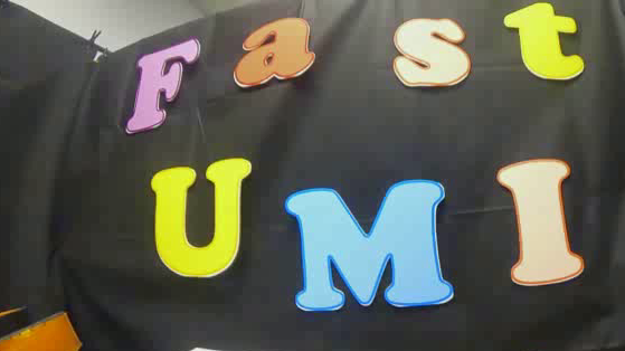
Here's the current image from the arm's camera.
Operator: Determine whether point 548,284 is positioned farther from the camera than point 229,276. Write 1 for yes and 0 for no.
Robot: 0
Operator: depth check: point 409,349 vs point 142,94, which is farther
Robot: Point 142,94
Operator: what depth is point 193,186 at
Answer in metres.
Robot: 0.880 metres
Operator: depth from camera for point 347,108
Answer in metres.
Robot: 0.818 metres
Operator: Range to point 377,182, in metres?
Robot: 0.761 metres
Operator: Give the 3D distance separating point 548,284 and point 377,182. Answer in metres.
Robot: 0.450 metres
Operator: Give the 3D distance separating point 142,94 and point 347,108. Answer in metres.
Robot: 0.663 metres
